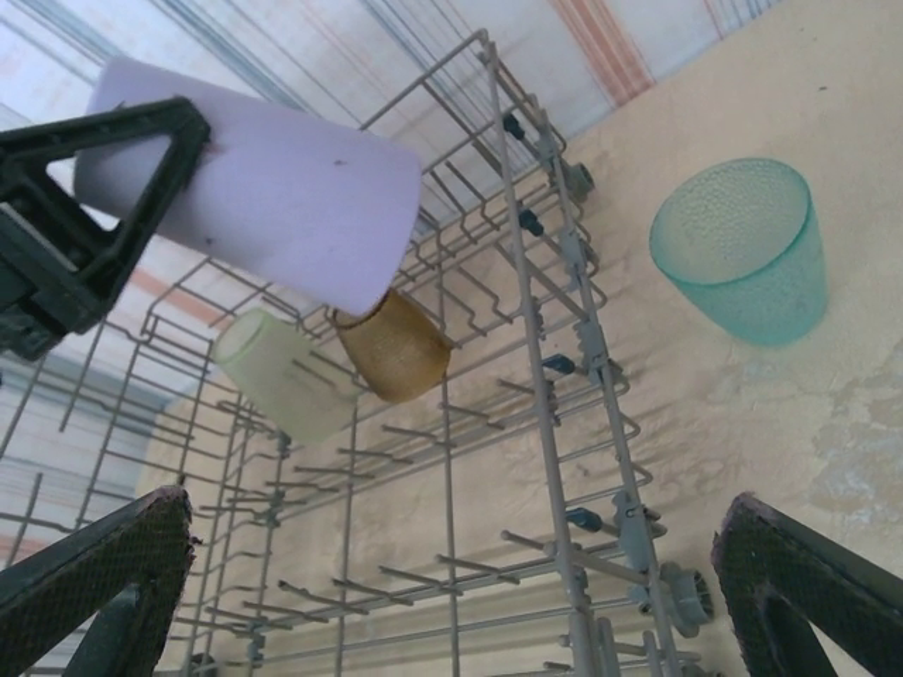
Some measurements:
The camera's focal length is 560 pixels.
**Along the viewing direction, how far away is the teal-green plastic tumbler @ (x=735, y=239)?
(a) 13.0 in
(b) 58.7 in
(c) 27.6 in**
a

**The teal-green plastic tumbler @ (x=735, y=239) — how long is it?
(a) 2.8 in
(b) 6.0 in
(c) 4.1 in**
c

